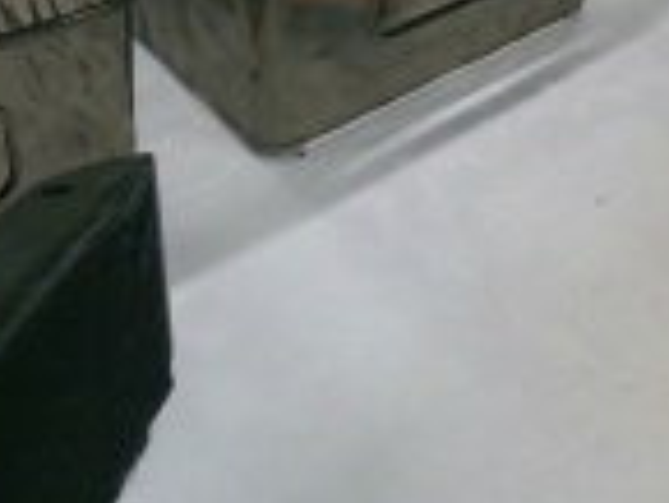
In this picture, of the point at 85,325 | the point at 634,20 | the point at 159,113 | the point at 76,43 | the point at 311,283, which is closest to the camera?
the point at 85,325

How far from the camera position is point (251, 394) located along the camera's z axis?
0.820 feet

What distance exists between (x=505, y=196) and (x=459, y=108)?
0.039m

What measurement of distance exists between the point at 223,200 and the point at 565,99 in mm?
122

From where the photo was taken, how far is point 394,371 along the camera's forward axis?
0.257m

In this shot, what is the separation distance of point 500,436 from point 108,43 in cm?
13.0

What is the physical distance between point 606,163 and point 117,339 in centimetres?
24.7

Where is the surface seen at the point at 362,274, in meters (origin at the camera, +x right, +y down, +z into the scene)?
(0.008, 0.006, 0.276)

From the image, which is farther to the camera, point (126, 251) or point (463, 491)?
point (463, 491)

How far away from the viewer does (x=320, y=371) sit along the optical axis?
0.839 ft

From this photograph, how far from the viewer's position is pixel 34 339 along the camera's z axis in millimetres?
77

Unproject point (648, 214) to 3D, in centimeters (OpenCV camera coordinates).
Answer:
(9.6, -1.1, 29.8)

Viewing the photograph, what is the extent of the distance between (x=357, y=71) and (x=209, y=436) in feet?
0.378

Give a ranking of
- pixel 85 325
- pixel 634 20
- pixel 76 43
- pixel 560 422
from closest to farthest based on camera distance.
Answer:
pixel 85 325 → pixel 76 43 → pixel 560 422 → pixel 634 20

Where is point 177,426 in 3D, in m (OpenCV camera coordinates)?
(-0.035, 0.040, 0.243)

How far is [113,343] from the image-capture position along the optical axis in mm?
91

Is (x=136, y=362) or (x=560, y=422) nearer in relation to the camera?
(x=136, y=362)

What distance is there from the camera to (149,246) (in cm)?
9.8

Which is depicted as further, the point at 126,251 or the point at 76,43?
the point at 76,43

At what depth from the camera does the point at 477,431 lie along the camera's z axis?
0.808 feet

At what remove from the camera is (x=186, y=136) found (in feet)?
1.005

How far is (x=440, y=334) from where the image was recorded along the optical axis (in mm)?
264

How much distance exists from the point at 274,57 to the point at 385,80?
0.161 feet
